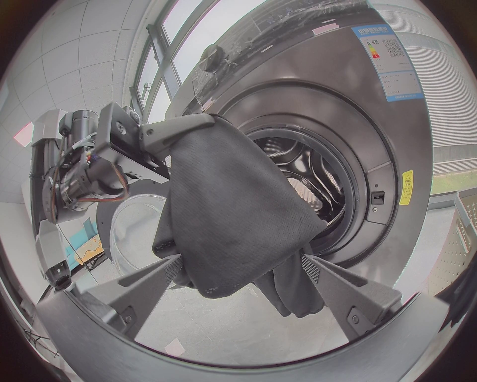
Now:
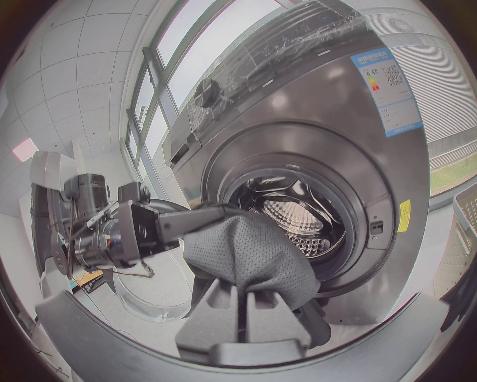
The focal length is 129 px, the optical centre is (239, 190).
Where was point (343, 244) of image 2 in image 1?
[341, 218]
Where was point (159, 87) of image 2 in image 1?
[163, 63]
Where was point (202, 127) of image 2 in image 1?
[205, 91]
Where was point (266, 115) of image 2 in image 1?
[268, 76]
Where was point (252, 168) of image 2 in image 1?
[253, 129]
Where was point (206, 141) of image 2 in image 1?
[209, 105]
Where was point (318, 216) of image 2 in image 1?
[318, 195]
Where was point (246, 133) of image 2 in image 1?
[249, 94]
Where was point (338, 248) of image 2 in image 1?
[336, 222]
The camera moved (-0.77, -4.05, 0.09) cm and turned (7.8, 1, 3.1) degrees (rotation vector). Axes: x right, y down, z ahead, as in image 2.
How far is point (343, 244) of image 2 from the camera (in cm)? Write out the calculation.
Match in image 1: (341, 218)
Lens distortion: too large to triangulate
Depth by eye ≈ 23.6 cm
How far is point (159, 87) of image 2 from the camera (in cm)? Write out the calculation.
Match in image 1: (163, 63)
Lens distortion: too large to triangulate
Depth by eye ≈ 114.9 cm
